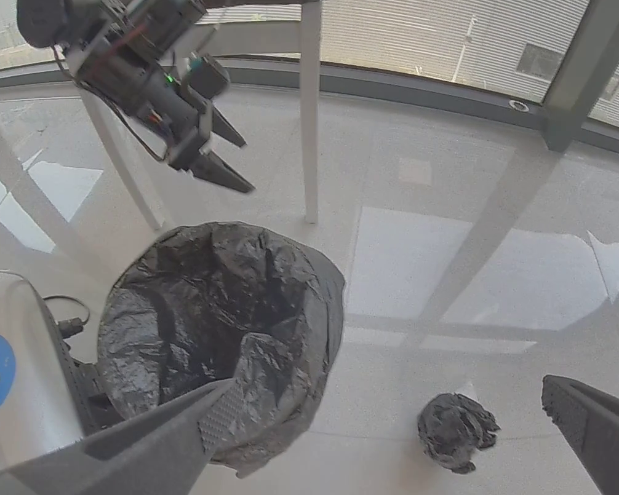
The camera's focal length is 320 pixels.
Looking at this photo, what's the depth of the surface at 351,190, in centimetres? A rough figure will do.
70

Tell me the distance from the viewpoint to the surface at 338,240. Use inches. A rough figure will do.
25

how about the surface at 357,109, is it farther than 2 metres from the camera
no

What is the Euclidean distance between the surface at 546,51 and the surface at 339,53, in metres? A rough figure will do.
0.65

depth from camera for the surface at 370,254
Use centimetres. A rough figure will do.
60

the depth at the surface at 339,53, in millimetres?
891

